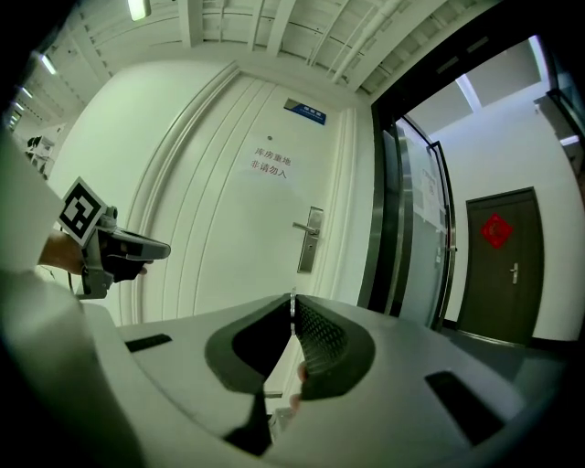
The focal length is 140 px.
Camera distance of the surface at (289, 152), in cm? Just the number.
69.1

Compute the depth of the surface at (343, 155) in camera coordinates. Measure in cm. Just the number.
75.5

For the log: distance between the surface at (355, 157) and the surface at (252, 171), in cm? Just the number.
62.7

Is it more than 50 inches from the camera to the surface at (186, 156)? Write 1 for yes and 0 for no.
0

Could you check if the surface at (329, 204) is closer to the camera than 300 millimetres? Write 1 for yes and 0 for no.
0

